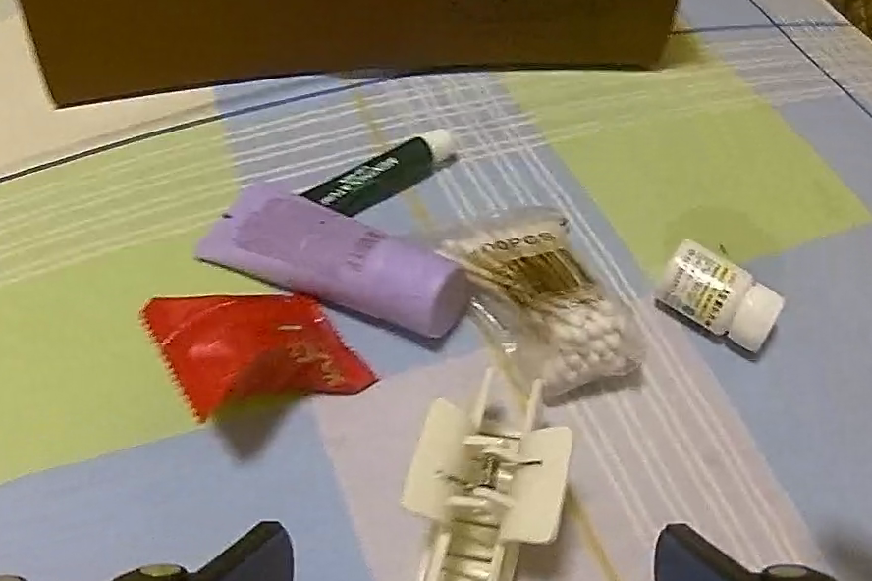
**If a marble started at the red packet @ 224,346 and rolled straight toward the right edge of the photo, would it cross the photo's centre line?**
yes

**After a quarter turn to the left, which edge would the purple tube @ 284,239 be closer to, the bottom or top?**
bottom

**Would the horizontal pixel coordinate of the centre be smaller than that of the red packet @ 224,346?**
no

